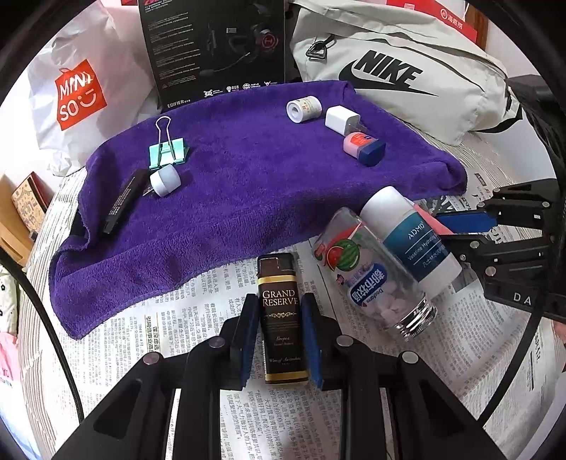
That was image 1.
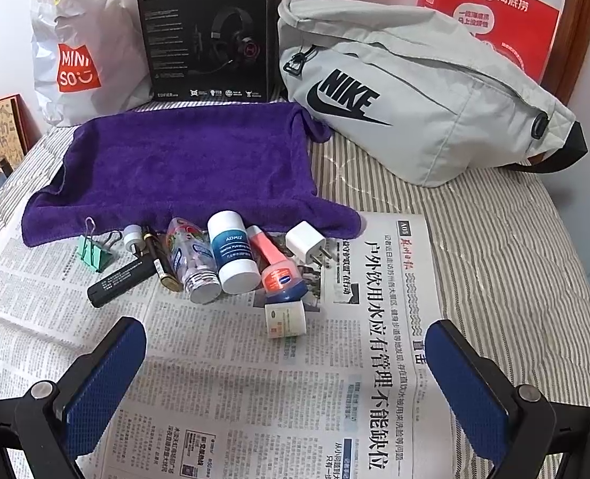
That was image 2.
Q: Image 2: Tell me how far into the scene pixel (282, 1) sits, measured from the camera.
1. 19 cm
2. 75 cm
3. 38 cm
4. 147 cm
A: 3
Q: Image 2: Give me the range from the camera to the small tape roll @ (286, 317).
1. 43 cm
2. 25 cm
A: 2
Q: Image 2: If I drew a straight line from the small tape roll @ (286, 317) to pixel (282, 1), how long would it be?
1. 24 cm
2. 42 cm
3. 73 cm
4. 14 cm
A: 2
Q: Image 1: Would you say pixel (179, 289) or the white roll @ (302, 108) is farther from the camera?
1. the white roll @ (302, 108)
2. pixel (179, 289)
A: 1
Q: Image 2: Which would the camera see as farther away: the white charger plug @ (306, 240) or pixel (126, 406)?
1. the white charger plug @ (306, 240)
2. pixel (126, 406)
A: 1
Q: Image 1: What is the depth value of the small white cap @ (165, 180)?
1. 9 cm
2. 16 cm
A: 2
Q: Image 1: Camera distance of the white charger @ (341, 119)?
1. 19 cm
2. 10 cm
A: 1
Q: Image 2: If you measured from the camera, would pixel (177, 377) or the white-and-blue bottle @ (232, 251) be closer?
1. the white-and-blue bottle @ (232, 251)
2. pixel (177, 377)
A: 2
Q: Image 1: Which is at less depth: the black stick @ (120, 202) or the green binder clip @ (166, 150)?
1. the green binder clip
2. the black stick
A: 2
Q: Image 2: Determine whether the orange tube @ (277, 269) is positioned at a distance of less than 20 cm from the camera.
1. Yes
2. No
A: 2
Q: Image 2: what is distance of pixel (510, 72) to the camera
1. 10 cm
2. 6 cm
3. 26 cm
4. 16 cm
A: 3
